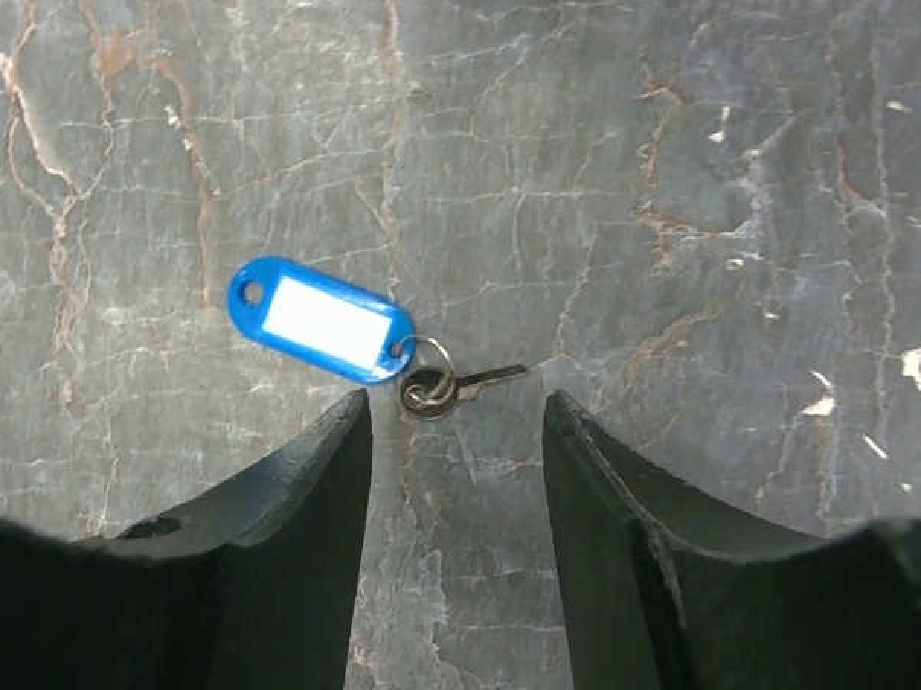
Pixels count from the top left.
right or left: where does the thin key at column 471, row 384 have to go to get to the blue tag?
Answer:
left
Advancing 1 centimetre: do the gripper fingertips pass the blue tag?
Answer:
No.
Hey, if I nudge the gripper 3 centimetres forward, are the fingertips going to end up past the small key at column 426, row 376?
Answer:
Yes.
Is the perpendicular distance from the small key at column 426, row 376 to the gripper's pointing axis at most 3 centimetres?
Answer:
Yes.
